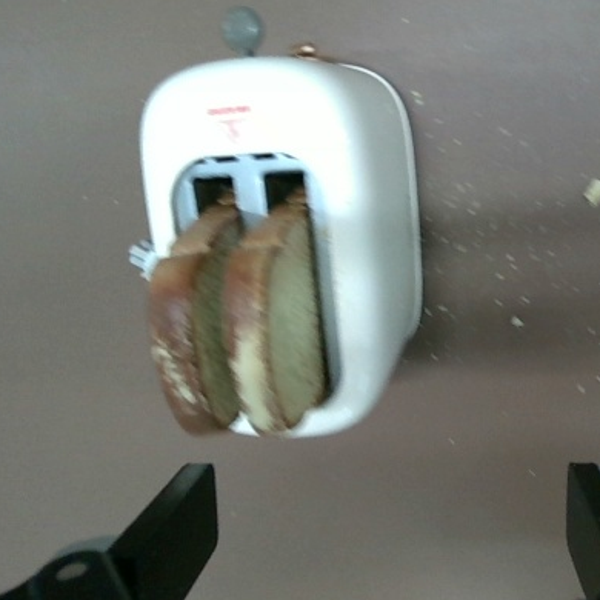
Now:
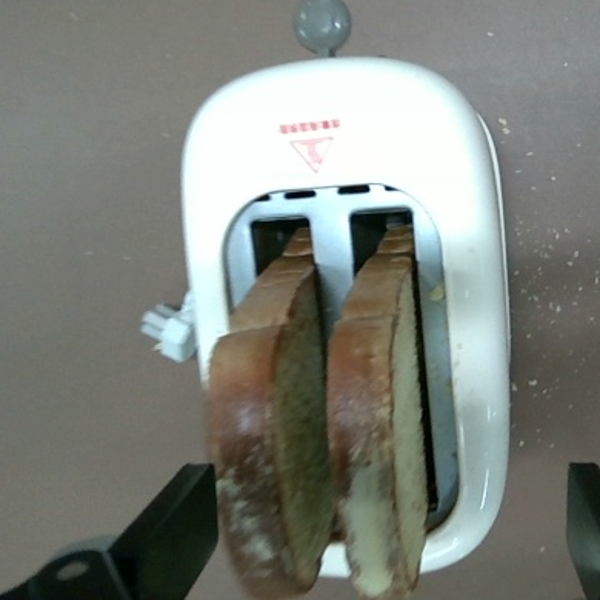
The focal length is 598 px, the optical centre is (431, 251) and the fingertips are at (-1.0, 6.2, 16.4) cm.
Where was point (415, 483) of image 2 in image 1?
[305, 365]
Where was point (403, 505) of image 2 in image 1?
[281, 371]
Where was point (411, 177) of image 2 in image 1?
[302, 148]
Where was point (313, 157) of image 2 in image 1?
[232, 133]
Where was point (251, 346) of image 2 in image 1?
[178, 265]
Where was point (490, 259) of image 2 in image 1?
[363, 209]
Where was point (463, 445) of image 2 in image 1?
[344, 343]
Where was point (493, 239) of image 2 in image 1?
[367, 194]
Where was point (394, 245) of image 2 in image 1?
[296, 197]
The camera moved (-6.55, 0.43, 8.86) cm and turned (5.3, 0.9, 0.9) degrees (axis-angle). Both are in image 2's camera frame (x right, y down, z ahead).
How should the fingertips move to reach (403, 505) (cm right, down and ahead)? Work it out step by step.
In image 1: (281, 371)
Lens distortion: small
With the camera's turn undone = (281, 371) rotated by (-5.3, -0.9, -0.9) degrees = (270, 433)
Shift in x = 270 − 403 = -133 px
Pixels from centre = 270 − 431 = -161 px
Depth = (focal length × move right − pixels from centre × move ahead) / shift = (598 × (-6.55) − (-161) × 8.86) / (-133) = (-3916.9 − (-1426.46)) / (-133) = -2490.44 / (-133) = 18.7 cm
Right of the camera = (x − centre x) × depth / focal length = (403 − 431) × 18.7 / 598 = -0.9 cm
Down from the camera = (y − centre y) × depth / focal length = (505 − 251) × 18.7 / 598 = 7.9 cm
Offset = (right, down, depth) − fingertips = (-0.9, 7.9, 18.7) − (-1.0, 6.2, 16.4) = (0.1, 1.7, 2.3) cm
If I closed now, would that point be between the fingertips? no
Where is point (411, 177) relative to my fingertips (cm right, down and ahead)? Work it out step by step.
In image 1: (302, 148)
Lens distortion: small
With the camera's turn undone = (302, 148) rotated by (-5.3, -0.9, -0.9) degrees = (292, 206)
Shift in x = 292 − 411 = -119 px
Pixels from centre = 292 − 431 = -139 px
Depth = (focal length × move right − pixels from centre × move ahead) / shift = (598 × (-6.55) − (-139) × 8.86) / (-119) = (-3916.9 − (-1231.54)) / (-119) = -2685.36 / (-119) = 22.6 cm
Right of the camera = (x − centre x) × depth / focal length = (411 − 431) × 22.6 / 598 = -0.8 cm
Down from the camera = (y − centre y) × depth / focal length = (177 − 251) × 22.6 / 598 = -2.8 cm
Offset = (right, down, depth) − fingertips = (-0.8, -2.8, 22.6) − (-1.0, 6.2, 16.4) = (0.2, -9.0, 6.2) cm
If I closed now, would that point be between the fingertips? no
